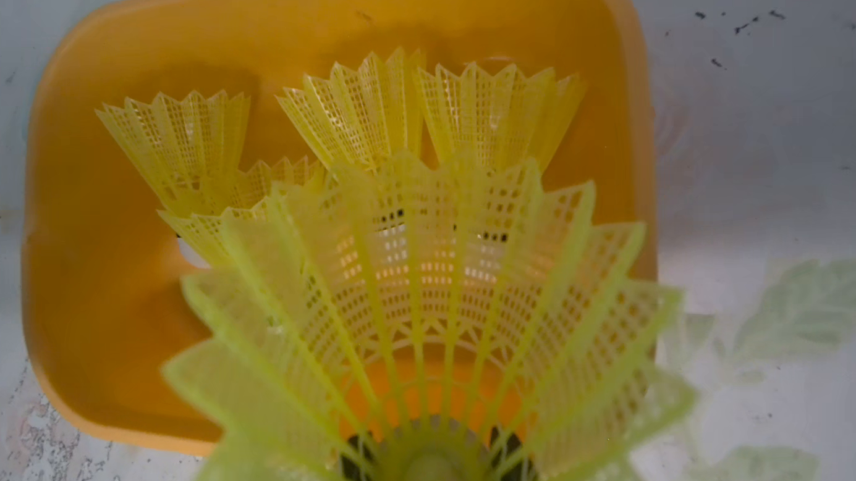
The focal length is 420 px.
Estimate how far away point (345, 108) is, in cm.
18.0
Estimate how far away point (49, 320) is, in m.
0.178
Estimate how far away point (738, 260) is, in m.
0.168
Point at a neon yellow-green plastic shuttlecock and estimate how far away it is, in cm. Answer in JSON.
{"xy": [500, 116], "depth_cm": 16.5}
